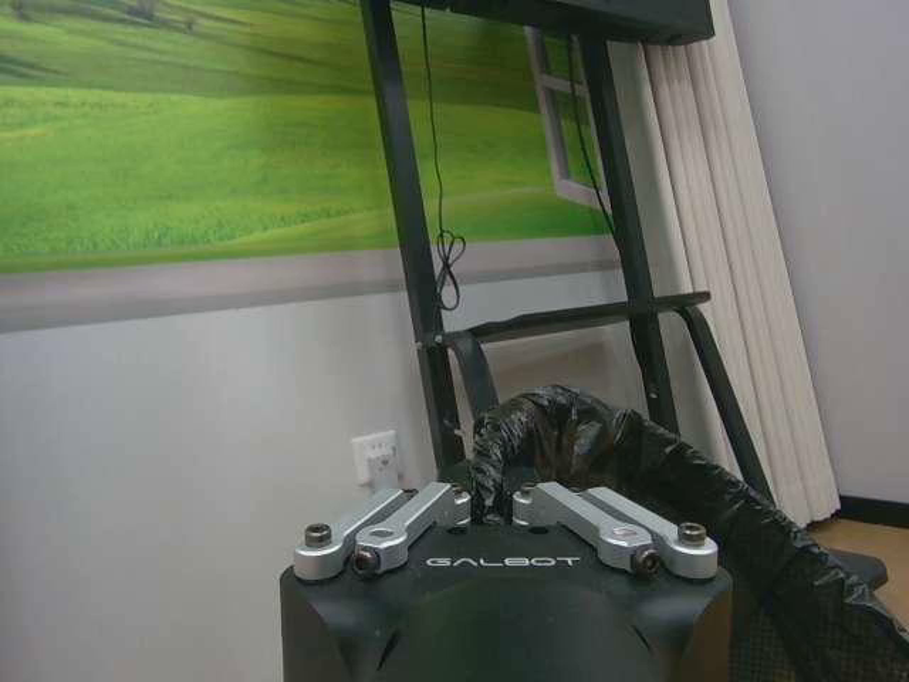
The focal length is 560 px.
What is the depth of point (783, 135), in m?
1.352
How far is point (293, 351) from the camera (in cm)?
97.0
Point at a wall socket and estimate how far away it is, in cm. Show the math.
Location: (377, 448)
Endpoints: (355, 465), (398, 458)
Size in pixels = sqrt((398 - 355)**2 + (465 - 458)**2) = 44 px
Real size ~ 7.8 cm
Distance = focal length * real size / size in pixels = 560 * 7.8 / 44 = 99.3 cm
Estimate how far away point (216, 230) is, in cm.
93.3
